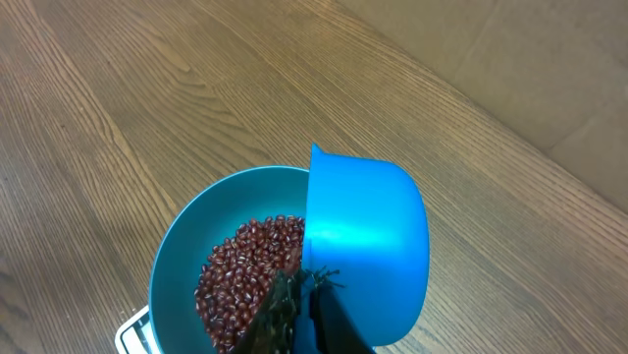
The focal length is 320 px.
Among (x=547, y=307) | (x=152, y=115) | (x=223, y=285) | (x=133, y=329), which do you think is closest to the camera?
(x=223, y=285)

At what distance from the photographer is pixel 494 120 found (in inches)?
15.84

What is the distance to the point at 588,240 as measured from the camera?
1.093 ft

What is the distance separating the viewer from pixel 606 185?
1.137 ft

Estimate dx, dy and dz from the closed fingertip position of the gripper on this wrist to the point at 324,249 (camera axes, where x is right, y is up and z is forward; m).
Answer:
(0.004, 0.012, 0.004)

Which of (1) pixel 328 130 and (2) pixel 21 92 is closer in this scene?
(1) pixel 328 130

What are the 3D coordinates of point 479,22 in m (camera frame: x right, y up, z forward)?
(0.188, 0.172, 0.353)

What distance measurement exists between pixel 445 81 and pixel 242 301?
0.375 meters

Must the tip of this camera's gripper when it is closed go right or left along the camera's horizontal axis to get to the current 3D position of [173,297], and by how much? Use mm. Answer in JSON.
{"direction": "left", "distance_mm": 103}

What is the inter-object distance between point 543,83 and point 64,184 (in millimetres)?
545

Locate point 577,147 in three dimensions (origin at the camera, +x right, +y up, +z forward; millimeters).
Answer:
(294, 31, 348)

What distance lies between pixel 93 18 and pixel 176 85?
209mm

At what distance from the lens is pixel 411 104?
1.360 feet

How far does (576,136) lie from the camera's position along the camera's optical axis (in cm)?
34.2

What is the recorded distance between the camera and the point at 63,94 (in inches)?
16.68

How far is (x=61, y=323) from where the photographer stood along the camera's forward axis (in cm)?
29.9

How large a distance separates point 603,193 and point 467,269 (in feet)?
0.622

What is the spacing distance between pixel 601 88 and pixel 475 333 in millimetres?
260

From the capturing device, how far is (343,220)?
10.3cm

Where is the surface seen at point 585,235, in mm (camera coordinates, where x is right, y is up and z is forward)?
(292, -64, 336)

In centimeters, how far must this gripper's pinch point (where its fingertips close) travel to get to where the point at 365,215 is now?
3.0

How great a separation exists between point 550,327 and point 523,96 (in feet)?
0.798

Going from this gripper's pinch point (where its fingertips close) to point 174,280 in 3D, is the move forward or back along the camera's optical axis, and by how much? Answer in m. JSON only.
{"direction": "forward", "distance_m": 0.147}

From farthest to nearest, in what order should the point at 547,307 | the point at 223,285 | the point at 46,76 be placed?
the point at 46,76, the point at 547,307, the point at 223,285

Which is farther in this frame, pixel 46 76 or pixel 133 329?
pixel 46 76

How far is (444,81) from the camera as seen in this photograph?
432 millimetres

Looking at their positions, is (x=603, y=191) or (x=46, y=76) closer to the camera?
(x=603, y=191)
